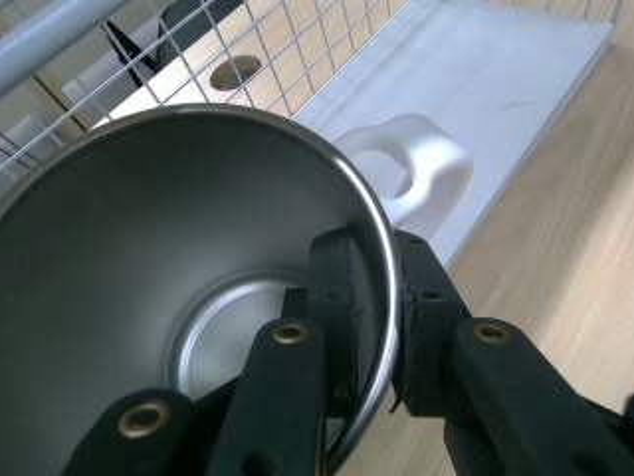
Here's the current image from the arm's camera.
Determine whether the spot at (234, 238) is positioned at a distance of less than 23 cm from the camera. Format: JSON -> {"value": true}
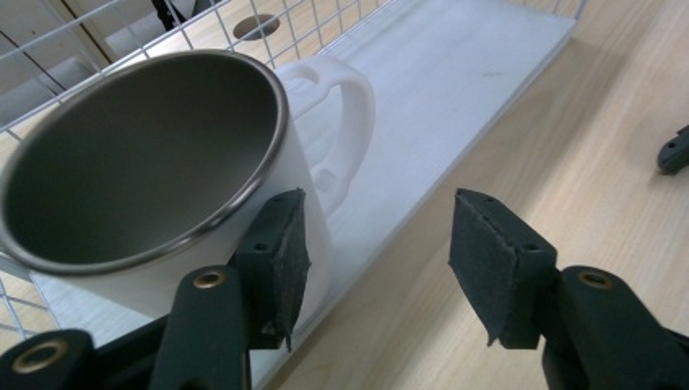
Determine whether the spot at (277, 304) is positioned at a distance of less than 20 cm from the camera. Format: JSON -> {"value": true}
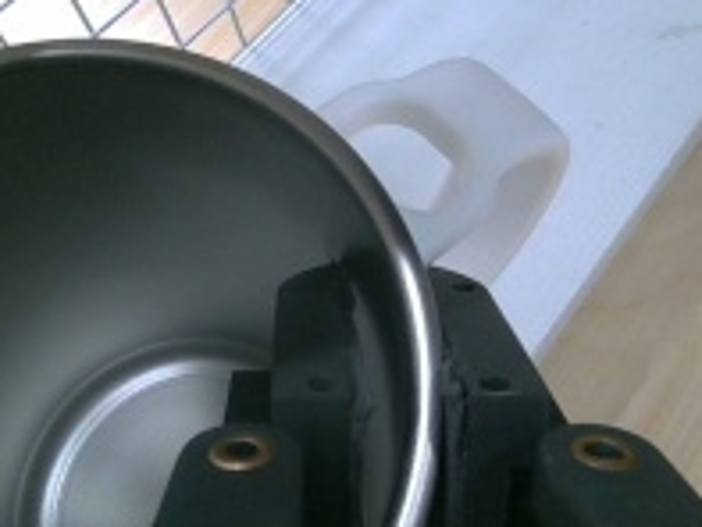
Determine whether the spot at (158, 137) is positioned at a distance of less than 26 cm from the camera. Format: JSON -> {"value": true}
